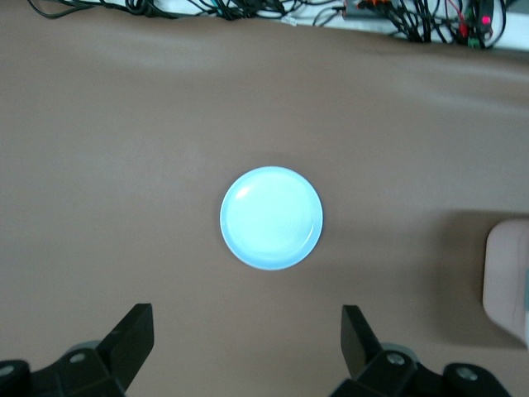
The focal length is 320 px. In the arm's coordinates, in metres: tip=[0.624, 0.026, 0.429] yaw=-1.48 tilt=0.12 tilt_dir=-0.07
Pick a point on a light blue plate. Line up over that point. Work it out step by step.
Light blue plate: at (270, 210)
Where the gripper would land: (258, 243)
Offset right in the picture ≈ 0.025 m
Offset up in the picture ≈ 0.060 m
Picture right, in the arm's axes = (cos(yaw), sin(yaw)) = (cos(-1.48), sin(-1.48)) = (0.091, -0.996)
Picture up, in the arm's axes = (-sin(yaw), cos(yaw)) = (0.996, 0.091)
Move = offset right · picture right + offset up · picture up = 0.025 · (0.091, -0.996) + 0.060 · (0.996, 0.091) = (0.062, -0.019) m
New position = tip + move = (0.624, 0.026) + (0.062, -0.019) = (0.686, 0.007) m
Distance to move = √(0.062² + (-0.019)²) = 0.065 m
Lined up before the move (within 0.02 m)? 0.065 ≥ 0.02, so no
